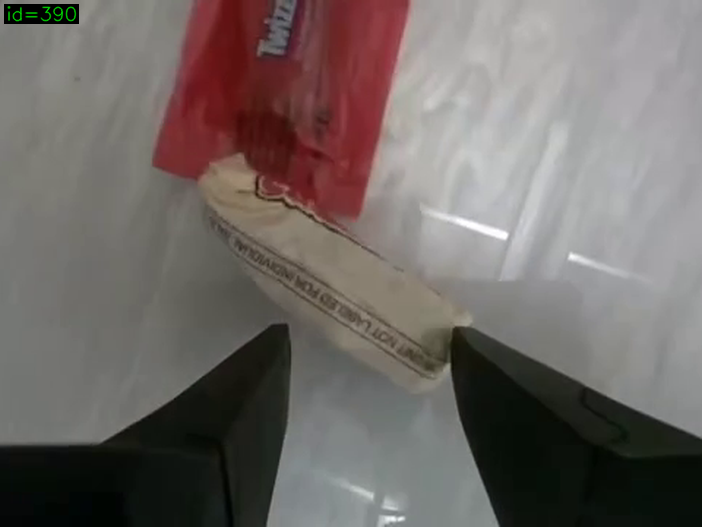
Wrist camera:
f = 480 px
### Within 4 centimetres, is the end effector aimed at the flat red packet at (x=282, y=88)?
No

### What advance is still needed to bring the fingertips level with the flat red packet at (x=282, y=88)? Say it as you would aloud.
Three centimetres

